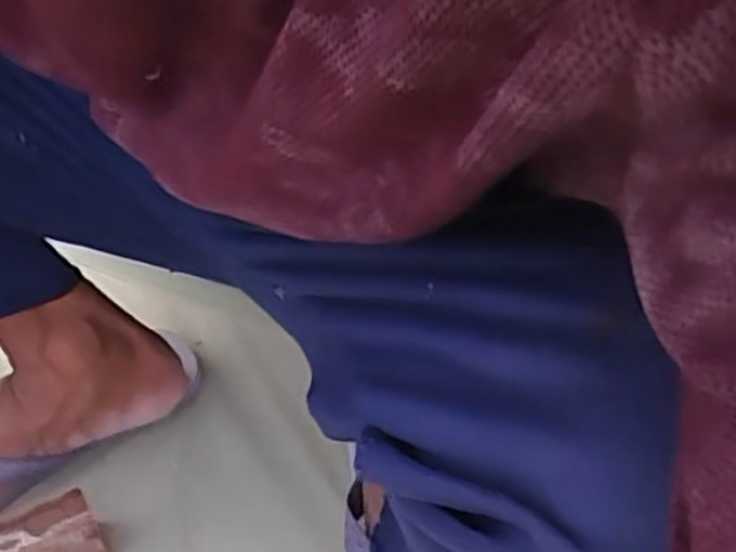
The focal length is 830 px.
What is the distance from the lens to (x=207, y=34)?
0.789 ft

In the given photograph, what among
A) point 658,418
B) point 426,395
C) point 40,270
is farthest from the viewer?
point 40,270

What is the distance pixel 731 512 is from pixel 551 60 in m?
0.071

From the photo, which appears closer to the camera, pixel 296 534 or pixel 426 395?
pixel 426 395

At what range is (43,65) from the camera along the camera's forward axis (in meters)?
0.266

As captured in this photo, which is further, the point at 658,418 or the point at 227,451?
the point at 227,451

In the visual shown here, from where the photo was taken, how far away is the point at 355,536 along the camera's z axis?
0.501 meters

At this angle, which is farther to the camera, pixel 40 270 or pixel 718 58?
pixel 40 270

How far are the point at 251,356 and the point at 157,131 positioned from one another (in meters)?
0.378

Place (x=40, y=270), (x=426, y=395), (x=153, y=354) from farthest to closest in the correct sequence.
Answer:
1. (x=153, y=354)
2. (x=40, y=270)
3. (x=426, y=395)

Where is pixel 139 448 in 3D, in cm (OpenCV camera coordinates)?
(-16.7, 12.6, 59.5)

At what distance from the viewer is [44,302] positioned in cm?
52.5

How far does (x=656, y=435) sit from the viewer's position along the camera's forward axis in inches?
5.68

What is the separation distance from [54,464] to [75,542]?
0.083m

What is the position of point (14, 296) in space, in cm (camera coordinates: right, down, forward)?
(-22.2, 1.3, 51.3)

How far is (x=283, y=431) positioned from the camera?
62.2 cm

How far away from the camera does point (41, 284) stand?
52.2cm

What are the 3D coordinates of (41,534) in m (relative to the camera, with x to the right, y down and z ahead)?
(-0.196, 0.155, 0.488)

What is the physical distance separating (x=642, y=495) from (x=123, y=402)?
1.594 ft

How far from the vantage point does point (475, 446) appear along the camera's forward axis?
0.662 ft

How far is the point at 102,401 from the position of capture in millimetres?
562

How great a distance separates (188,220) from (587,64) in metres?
0.323

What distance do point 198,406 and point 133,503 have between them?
0.095 m
